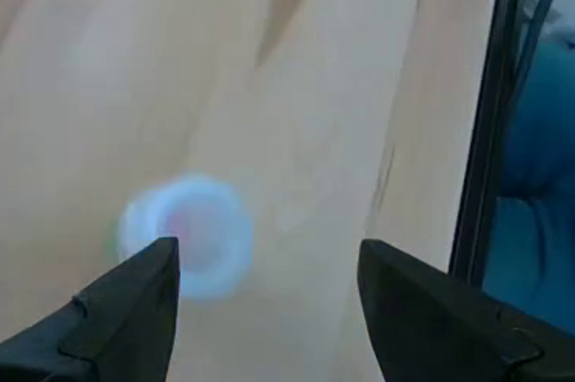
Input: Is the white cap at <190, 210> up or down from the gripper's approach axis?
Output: Down.
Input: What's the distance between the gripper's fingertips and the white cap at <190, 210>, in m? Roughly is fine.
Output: 0.08 metres.
